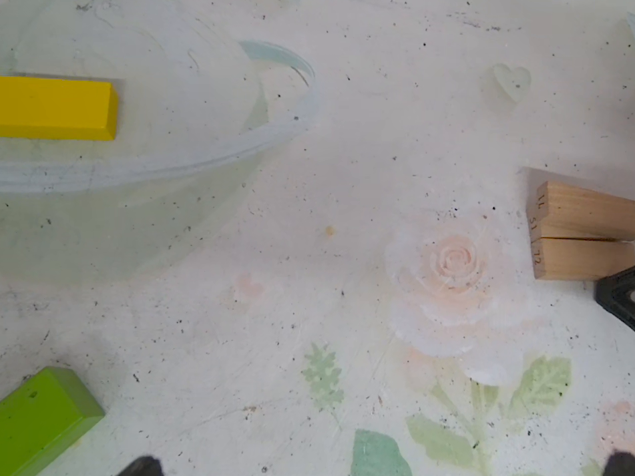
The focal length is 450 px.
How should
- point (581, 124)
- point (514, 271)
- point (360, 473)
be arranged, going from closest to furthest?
point (360, 473)
point (514, 271)
point (581, 124)

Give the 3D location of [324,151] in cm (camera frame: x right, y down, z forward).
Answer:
(0.7, -5.5, 30.8)

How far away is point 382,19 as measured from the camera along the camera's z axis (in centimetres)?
34.6

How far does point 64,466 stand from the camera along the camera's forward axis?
246 mm

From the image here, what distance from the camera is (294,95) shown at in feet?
1.05

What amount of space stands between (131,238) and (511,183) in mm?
255

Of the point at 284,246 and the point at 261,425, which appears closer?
the point at 261,425

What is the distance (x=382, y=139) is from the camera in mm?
316

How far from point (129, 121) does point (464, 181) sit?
0.22 m

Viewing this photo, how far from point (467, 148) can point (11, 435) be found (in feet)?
0.98

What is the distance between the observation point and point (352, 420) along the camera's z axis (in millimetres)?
261

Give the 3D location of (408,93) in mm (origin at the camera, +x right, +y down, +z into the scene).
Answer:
(69, -102, 329)

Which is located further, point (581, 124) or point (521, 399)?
point (581, 124)

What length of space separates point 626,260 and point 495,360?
4.78 inches

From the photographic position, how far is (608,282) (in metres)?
0.28

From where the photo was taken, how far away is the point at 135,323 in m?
0.27

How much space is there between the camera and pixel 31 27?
315 millimetres

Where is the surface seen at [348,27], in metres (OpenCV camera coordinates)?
(0.025, -0.150, 0.340)

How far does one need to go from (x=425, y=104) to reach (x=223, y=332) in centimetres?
20.4

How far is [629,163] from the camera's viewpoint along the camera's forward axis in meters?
0.33

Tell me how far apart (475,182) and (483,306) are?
8.5 centimetres

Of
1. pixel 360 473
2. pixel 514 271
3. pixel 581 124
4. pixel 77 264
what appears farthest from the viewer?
pixel 581 124
